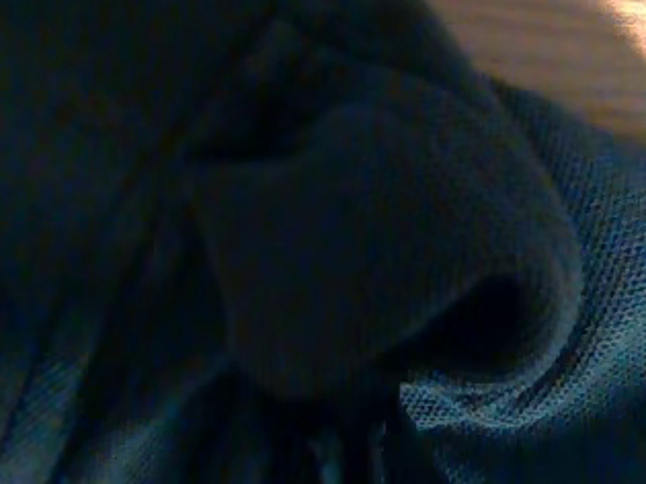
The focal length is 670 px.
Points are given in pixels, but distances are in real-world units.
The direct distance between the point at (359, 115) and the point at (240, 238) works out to 24 mm.
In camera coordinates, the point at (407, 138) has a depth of 92 mm.
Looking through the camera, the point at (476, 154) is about 92 mm away.
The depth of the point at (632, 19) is 113 mm.
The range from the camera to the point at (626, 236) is 108 mm.
